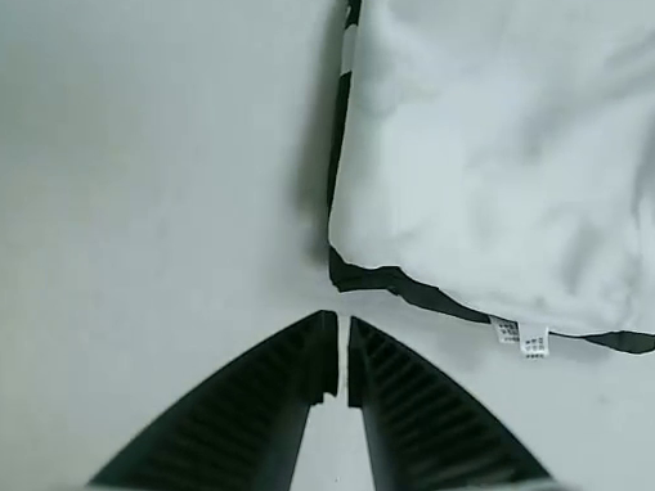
Out of the spot at <194, 418> and the spot at <354, 99>, the one further from the camera is the spot at <354, 99>.
Straight-line distance, the spot at <103, 201> to the spot at <496, 27>: 188 millimetres.
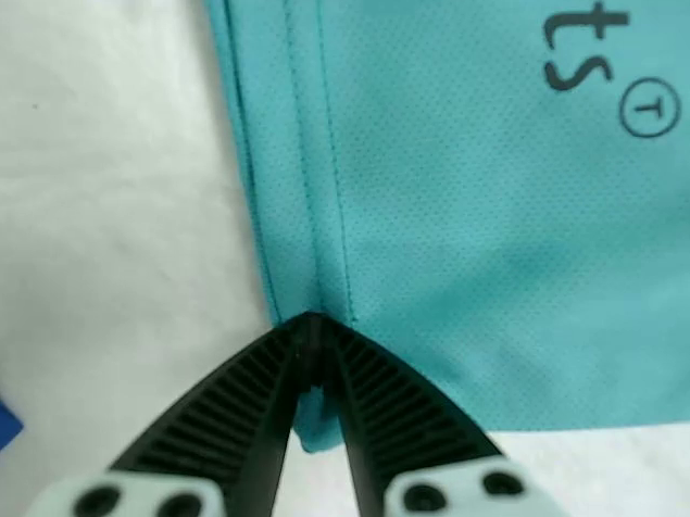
Out of the spot at <62, 354> and the spot at <170, 62>, the one further from the camera is the spot at <62, 354>.
Straight-line distance, the spot at <62, 354> to the spot at <289, 41>: 97 millimetres.
